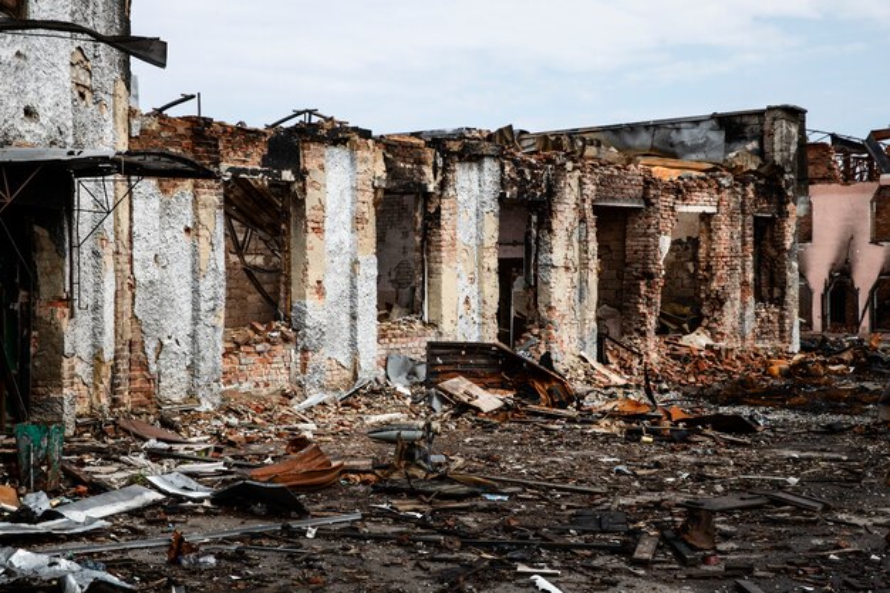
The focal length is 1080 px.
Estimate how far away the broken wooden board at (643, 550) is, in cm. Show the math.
Edge pixels: (651, 533), (640, 563)
Actual size: about 22.2 cm
Size in the image = sqrt((651 - 640)^2 + (563 - 533)^2) = 32 px
Depth = focal length * actual size / size in the image = 1080 * 22.2 / 32 = 749.2 cm
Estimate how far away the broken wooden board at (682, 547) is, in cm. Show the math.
Edge pixels: (662, 530), (696, 564)
Actual size: about 33.6 cm
Size in the image = sqrt((696 - 662)^2 + (564 - 530)^2) = 48 px
Depth = focal length * actual size / size in the image = 1080 * 33.6 / 48 = 756.0 cm
